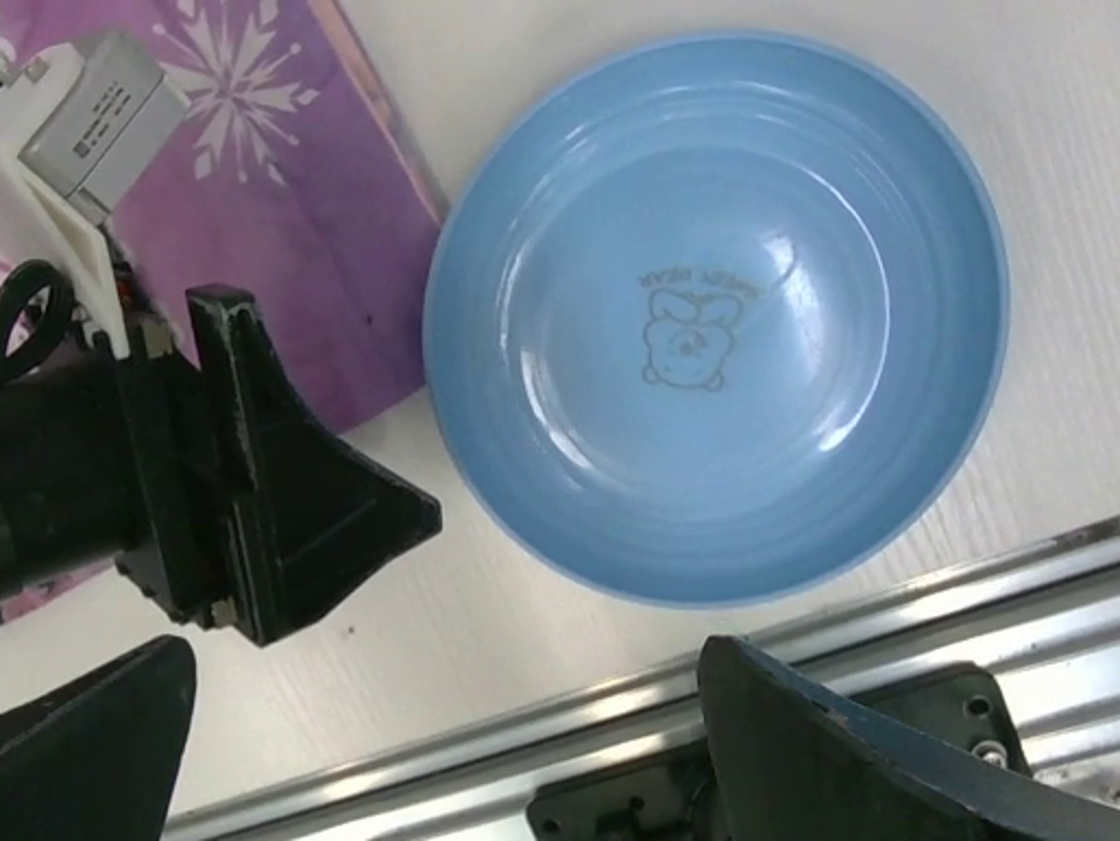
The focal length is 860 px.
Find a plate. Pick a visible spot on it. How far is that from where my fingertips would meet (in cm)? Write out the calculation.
Where the fingertips would meet: at (442, 646), depth ≈ 14.9 cm
Plate: at (717, 293), depth ≈ 31.5 cm
Ahead = object depth − fingertip depth = 31.5 − 14.9 = 16.6 cm
Right of the fingertips ≈ 9.8 cm
Down from the fingertips ≈ -10.8 cm
Straight-line distance = √(ahead² + right² + down²) = √(16.6² + 9.8² + (-10.8)²) = 22.1 cm
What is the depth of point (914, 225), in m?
0.291
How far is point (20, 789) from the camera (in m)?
0.090
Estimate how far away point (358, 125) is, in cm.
32.2
